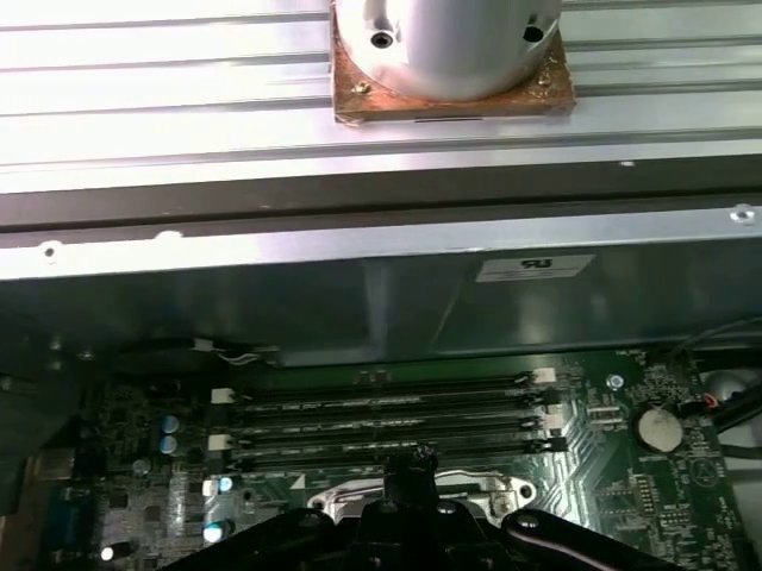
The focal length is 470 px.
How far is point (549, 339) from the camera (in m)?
0.218
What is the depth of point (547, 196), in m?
0.095
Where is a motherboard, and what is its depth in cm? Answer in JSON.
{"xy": [599, 439], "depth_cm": 22.4}
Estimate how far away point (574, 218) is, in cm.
9.5
